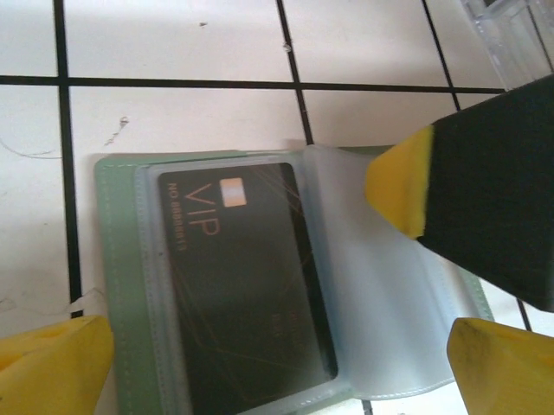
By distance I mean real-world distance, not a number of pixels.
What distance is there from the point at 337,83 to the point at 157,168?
0.331ft

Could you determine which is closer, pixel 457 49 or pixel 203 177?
pixel 203 177

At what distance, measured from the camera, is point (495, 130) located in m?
0.09

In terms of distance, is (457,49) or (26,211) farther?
(457,49)

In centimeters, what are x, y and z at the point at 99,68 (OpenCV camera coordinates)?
(-7.1, -5.7, 13.7)

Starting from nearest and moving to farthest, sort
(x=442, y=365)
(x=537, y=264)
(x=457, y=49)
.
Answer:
(x=537, y=264)
(x=442, y=365)
(x=457, y=49)

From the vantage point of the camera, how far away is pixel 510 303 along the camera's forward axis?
0.17 m

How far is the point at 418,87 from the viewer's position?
19.2cm

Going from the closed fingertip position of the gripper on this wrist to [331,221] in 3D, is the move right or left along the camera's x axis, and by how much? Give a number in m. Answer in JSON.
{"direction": "right", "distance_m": 0.021}

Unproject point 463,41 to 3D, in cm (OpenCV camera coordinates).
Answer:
(11.9, -10.7, 21.5)

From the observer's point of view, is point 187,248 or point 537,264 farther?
point 187,248

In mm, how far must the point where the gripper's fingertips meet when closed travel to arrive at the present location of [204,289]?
37

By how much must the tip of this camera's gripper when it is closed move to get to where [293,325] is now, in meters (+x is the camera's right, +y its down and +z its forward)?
(0.005, 0.009, 0.033)

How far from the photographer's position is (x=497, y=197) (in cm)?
8.7

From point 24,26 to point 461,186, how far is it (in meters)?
0.17

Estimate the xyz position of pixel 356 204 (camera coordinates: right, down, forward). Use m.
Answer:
(0.034, -0.002, 0.145)

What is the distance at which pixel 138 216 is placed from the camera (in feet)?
0.41

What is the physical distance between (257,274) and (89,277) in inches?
2.30

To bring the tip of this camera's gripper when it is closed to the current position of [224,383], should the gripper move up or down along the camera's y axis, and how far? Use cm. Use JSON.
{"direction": "down", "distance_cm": 2.4}

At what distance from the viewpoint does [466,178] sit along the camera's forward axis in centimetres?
9.2

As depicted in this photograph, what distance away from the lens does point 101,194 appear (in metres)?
0.12

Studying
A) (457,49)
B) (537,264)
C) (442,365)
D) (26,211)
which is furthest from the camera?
(457,49)

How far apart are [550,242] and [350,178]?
79 millimetres

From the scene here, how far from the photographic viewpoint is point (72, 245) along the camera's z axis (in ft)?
0.39

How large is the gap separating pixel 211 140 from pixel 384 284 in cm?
9.3

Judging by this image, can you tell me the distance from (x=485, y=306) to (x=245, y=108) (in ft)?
0.48

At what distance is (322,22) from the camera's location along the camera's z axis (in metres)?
0.18
